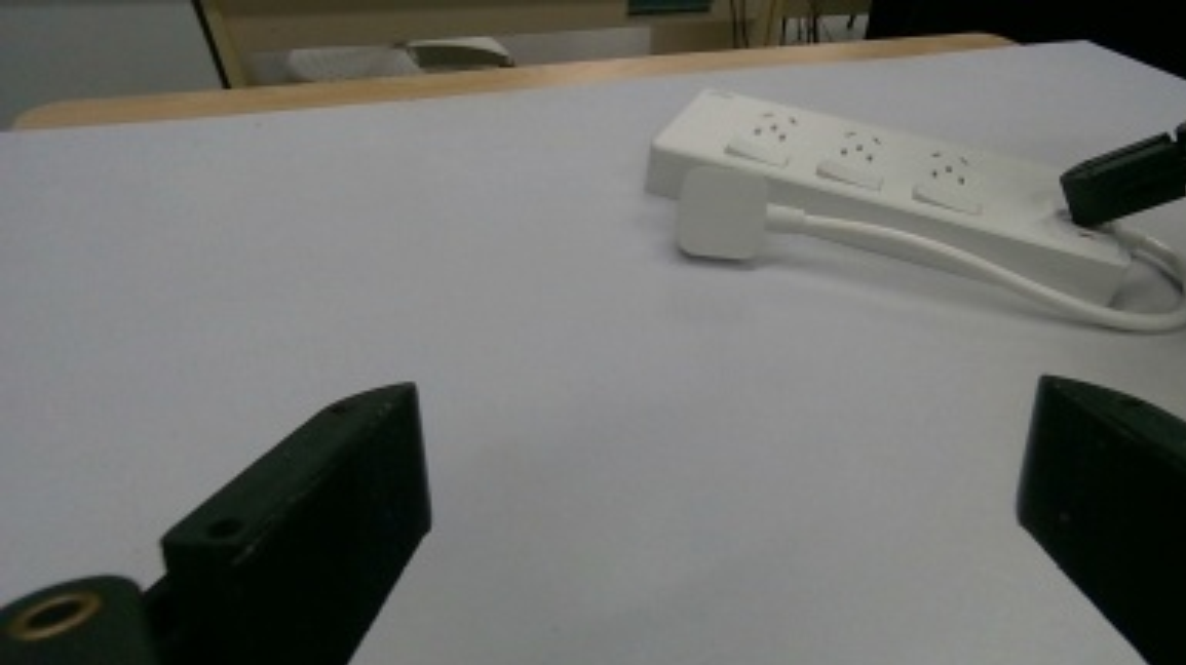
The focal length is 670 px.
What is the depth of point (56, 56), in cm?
103.3
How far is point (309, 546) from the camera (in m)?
0.068
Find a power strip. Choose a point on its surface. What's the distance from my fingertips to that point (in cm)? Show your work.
Where the fingertips would meet: pixel (714, 408), depth ≈ 11.2 cm
Power strip: pixel (851, 170), depth ≈ 31.0 cm
Ahead = object depth − fingertip depth = 31.0 − 11.2 = 19.8 cm
Right of the fingertips ≈ 8.3 cm
Down from the fingertips ≈ -9.9 cm
Distance = √(ahead² + right² + down²) = √(19.8² + 8.3² + (-9.9)²) = 23.6 cm
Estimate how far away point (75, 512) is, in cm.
17.5
